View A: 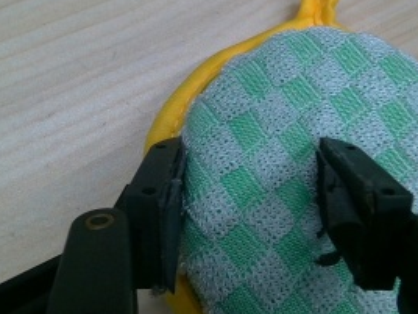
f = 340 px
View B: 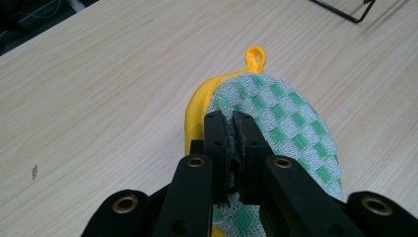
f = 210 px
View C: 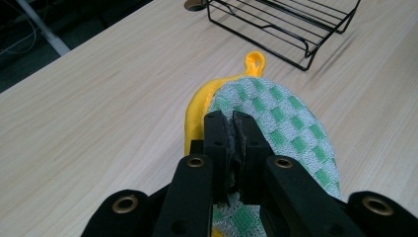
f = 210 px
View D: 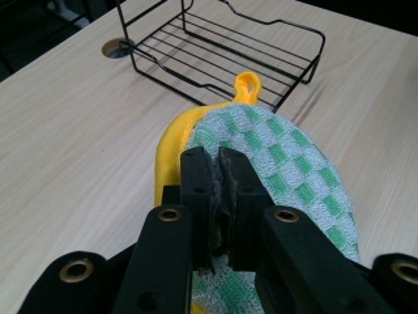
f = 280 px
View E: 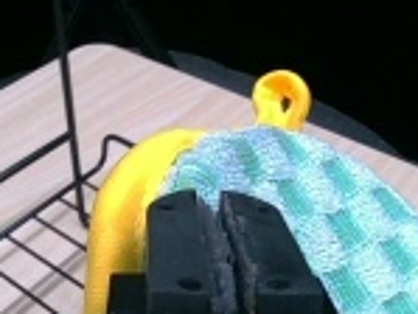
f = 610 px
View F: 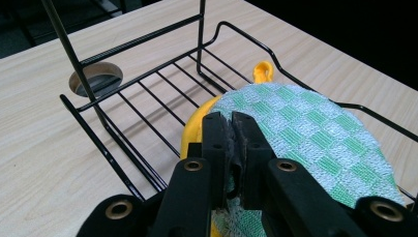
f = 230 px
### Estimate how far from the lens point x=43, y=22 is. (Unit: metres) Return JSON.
{"value_m": 1.279}

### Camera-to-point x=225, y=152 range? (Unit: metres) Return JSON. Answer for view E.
{"value_m": 0.137}

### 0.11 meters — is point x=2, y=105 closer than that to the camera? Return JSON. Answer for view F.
{"value": false}

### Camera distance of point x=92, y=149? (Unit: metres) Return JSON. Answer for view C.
{"value_m": 0.271}

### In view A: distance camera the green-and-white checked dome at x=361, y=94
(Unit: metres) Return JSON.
{"value_m": 0.107}

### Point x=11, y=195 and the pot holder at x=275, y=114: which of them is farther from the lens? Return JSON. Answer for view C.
{"value": "point x=11, y=195"}

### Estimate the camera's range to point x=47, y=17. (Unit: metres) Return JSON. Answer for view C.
{"value_m": 1.592}

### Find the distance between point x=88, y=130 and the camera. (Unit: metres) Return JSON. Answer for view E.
{"value_m": 0.403}

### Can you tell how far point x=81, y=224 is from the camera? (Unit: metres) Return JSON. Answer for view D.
{"value_m": 0.257}

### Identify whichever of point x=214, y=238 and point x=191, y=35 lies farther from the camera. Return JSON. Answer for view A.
{"value": "point x=191, y=35"}

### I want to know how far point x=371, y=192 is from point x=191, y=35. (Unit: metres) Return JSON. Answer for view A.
{"value_m": 0.096}

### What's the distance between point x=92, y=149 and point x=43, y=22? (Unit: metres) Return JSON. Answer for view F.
{"value_m": 1.519}

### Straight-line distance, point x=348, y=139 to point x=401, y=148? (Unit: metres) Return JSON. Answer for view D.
{"value_m": 0.051}

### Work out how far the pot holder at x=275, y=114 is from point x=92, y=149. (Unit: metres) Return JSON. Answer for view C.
{"value_m": 0.235}

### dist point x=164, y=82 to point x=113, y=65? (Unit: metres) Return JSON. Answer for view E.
{"value_m": 0.046}

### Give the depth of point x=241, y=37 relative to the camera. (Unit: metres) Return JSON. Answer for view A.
{"value_m": 0.136}

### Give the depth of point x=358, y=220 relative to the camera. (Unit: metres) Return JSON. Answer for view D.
{"value_m": 0.261}

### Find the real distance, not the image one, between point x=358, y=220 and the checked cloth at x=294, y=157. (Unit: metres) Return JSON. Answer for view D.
{"value_m": 0.151}

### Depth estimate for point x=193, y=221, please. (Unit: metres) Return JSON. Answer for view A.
{"value_m": 0.095}

